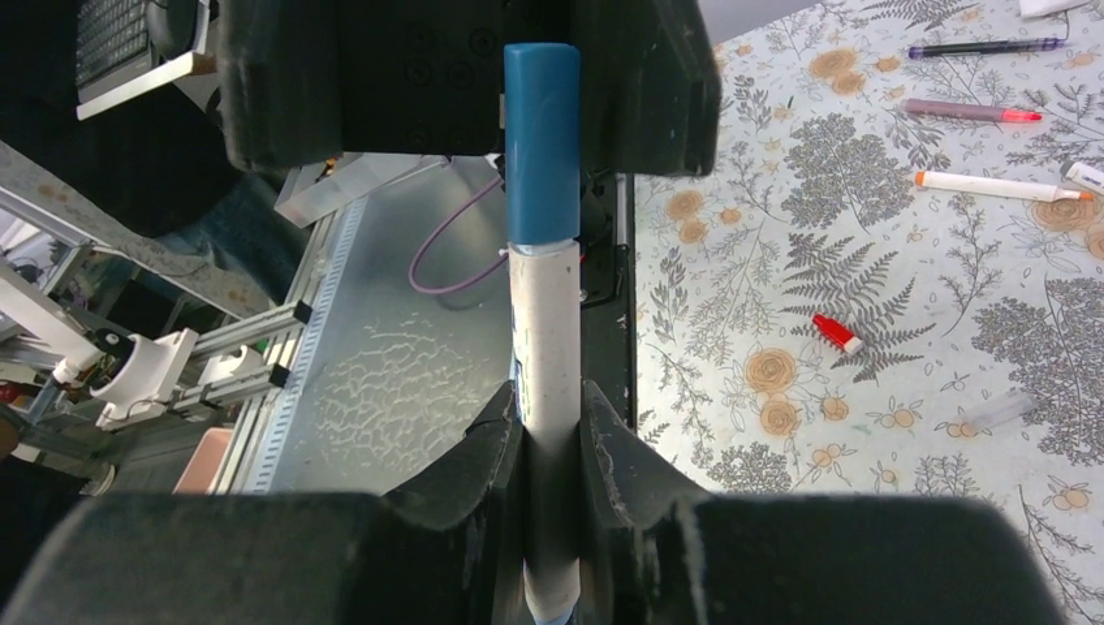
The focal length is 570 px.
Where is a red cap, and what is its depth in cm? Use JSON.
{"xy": [837, 333], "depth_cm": 42.8}
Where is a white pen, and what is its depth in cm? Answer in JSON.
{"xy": [552, 337], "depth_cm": 9.8}
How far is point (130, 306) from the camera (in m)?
2.458
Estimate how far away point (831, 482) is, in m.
0.387
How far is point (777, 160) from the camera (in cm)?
55.9
